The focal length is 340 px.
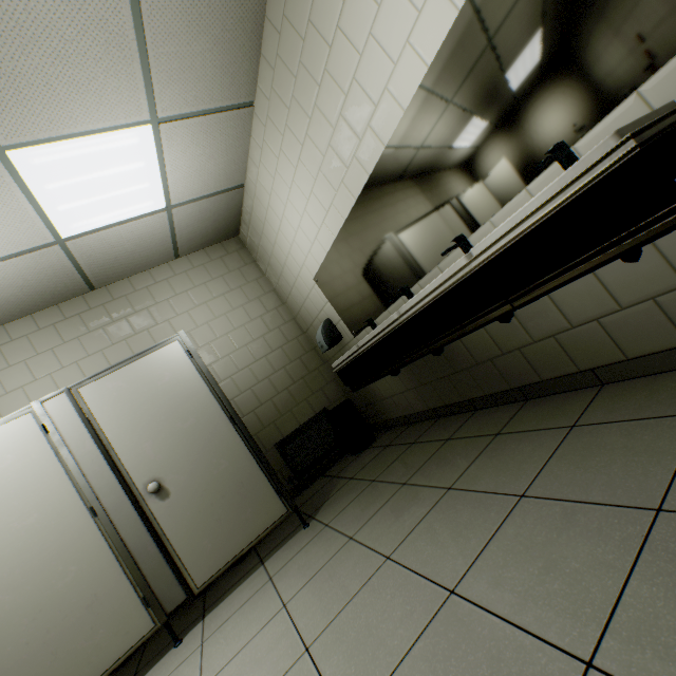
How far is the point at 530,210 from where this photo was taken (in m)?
1.18

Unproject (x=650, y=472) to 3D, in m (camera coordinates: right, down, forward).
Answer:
(1.05, 0.45, 1.14)

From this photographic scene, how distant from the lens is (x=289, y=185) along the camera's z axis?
3.24 m

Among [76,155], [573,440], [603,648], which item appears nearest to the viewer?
[603,648]

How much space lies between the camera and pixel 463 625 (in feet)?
3.50

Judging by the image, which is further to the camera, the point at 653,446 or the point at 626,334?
the point at 626,334

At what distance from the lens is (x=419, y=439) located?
9.71 feet

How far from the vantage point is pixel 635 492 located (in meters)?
1.11

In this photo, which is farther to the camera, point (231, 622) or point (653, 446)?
point (231, 622)

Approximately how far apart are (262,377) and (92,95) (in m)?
2.99

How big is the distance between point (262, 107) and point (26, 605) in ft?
13.0

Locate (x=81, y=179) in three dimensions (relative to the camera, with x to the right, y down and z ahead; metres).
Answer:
(-2.02, -1.25, 2.67)

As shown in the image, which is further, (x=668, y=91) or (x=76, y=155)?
(x=76, y=155)

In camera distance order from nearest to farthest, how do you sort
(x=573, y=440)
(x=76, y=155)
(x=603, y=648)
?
(x=603, y=648) → (x=573, y=440) → (x=76, y=155)

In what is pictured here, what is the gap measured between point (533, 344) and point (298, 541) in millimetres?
2214

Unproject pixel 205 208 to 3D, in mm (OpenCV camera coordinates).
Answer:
(-1514, -1478, 3861)

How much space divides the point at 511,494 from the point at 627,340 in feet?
3.17

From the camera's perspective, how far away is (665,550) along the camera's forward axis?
2.92 feet

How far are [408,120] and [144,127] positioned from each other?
2.04 meters

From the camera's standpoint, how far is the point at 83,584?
219 centimetres

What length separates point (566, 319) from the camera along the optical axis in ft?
6.06

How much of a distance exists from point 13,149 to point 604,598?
3.68 m

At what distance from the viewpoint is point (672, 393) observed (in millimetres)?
1431
